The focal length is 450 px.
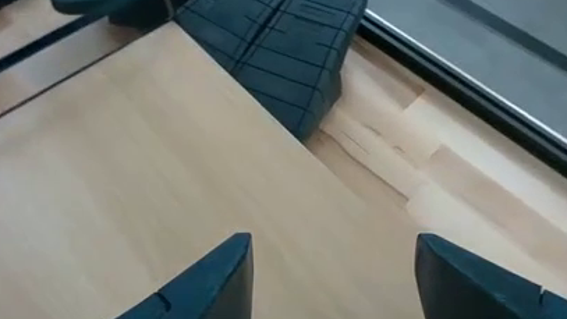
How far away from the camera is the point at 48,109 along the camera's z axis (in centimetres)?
30.4

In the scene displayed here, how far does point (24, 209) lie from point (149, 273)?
3.45 inches

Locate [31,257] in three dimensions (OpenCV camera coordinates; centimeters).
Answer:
(-13.8, 5.4, 25.1)

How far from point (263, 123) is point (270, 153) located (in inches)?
0.93

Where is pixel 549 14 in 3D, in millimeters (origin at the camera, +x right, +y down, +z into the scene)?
(1042, -567, 1728)

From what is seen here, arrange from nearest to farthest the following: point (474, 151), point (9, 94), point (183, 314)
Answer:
point (183, 314) → point (474, 151) → point (9, 94)

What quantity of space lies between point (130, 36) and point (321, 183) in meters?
0.370

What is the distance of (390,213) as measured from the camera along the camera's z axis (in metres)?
0.416

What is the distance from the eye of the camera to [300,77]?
16.69 inches

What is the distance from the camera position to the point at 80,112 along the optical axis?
302 mm

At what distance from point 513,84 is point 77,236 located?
5.345ft

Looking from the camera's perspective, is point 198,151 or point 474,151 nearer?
point 198,151

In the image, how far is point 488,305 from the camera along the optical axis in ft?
0.233

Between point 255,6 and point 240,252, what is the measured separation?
1.361 feet

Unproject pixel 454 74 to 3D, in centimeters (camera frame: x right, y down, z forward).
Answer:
(18.4, -9.1, 47.8)

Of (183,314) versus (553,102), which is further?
(553,102)

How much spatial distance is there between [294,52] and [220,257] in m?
0.369

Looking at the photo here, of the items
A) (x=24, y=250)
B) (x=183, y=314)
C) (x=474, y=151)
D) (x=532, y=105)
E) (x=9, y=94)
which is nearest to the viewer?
(x=183, y=314)

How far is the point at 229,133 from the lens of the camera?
0.288 m

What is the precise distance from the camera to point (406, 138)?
457mm

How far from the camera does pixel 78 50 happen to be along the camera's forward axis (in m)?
0.531

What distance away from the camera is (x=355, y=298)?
0.232 metres

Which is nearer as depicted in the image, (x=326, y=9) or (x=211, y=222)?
(x=211, y=222)
